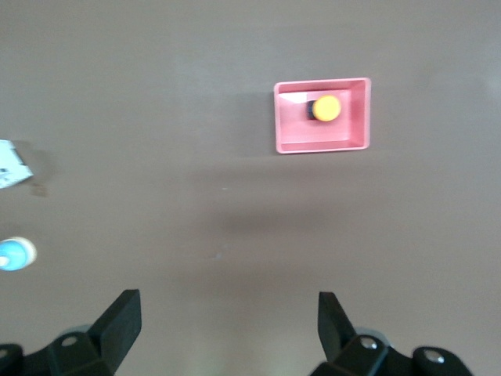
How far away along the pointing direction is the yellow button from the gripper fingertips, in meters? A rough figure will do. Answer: ~0.31 m
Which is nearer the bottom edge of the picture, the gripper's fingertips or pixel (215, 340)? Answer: Pixel (215, 340)
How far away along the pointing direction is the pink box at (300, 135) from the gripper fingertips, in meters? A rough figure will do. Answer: ~0.39 m
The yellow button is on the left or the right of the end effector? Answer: Right
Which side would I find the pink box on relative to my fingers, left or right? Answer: Right
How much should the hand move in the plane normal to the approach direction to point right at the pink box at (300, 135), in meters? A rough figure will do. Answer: Right 0.10 m, then up 0.11 m
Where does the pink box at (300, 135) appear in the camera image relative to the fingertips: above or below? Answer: Above
